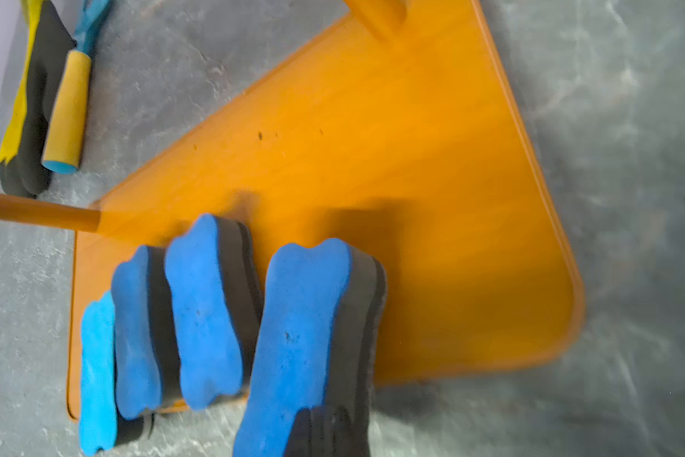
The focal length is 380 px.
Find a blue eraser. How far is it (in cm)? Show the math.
Pixel: (209, 256)
Endpoints: (203, 215), (227, 395)
Span in pixels = √((227 - 203)² + (395 - 215)²) = 182 px
Physical span ≈ 6.9 cm
Distance = focal length × physical span / span in pixels = 380 × 6.9 / 182 = 14.4 cm
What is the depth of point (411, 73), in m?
0.144
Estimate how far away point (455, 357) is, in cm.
12.0
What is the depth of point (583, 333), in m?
0.104
